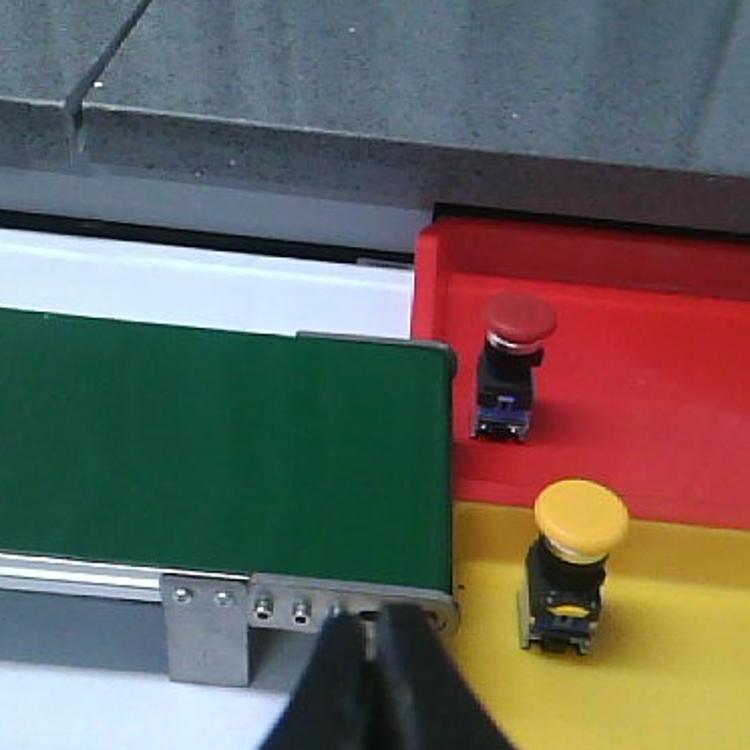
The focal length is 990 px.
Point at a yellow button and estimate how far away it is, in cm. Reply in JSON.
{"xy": [580, 515], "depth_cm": 39.6}
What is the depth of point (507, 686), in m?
0.422
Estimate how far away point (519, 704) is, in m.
0.416
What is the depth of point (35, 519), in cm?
38.5
